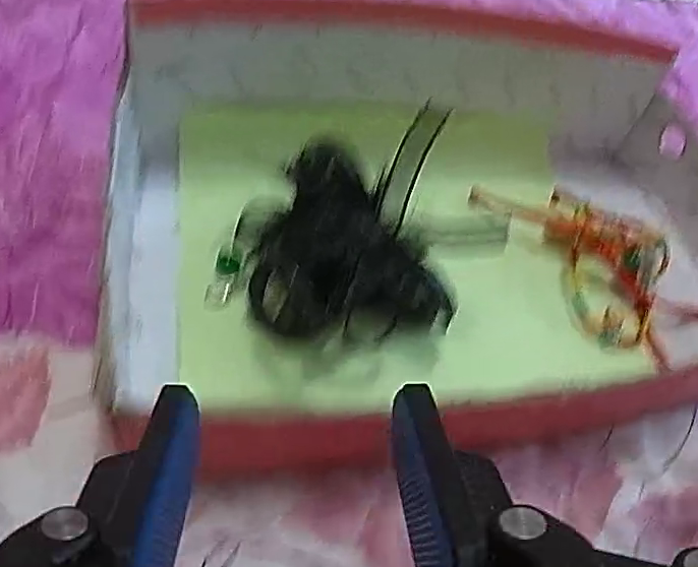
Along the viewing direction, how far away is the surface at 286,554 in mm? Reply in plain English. The surface at 286,554 appears at a camera distance of 173 mm.
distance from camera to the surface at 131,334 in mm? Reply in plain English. As far as I can tell, the surface at 131,334 is 214 mm from the camera.
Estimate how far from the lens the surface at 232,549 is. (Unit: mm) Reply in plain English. In camera coordinates, the surface at 232,549 has a depth of 171 mm.
